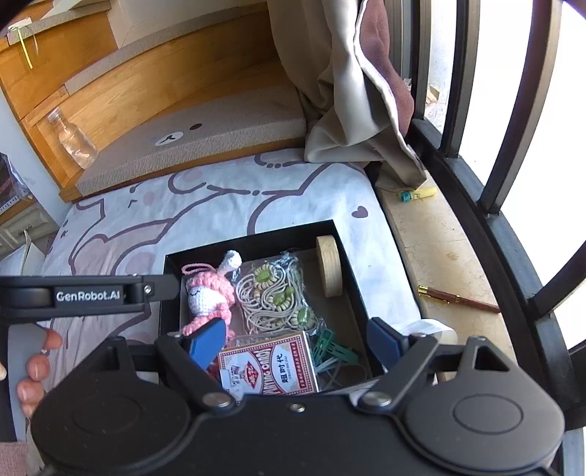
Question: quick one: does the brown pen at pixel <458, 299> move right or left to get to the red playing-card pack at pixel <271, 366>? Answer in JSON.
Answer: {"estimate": "left"}

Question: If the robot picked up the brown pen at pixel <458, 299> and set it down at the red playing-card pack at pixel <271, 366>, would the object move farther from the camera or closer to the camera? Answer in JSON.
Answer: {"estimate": "closer"}

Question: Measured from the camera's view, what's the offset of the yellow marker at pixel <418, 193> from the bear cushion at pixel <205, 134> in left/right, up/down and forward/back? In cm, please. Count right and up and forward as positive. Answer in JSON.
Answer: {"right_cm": 39.6, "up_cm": -11.9, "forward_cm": -0.9}

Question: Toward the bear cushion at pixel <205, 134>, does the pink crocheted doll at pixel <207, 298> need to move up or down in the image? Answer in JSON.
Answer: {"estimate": "up"}

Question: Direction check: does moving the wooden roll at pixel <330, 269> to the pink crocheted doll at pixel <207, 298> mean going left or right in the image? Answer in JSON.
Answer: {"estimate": "left"}

